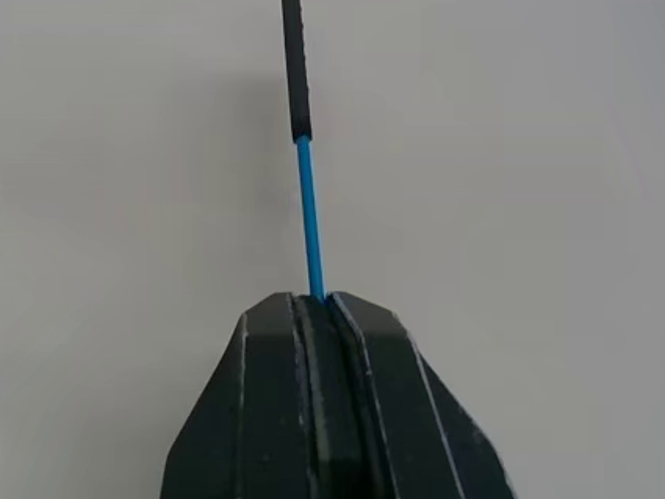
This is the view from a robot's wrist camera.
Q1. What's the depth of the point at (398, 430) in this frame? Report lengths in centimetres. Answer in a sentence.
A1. The point at (398, 430) sits 6.2 cm from the camera.

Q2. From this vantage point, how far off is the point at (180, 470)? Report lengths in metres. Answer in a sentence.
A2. The point at (180, 470) sits 0.060 m from the camera.

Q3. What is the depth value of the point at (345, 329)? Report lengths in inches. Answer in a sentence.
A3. From the viewpoint of this photo, the point at (345, 329) is 3.0 in away.

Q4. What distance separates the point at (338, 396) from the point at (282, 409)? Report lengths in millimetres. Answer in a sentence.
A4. As the crow flies, the point at (338, 396) to the point at (282, 409) is 8 mm.

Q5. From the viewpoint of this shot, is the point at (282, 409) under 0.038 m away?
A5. no

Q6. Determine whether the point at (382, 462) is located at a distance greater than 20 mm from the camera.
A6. yes

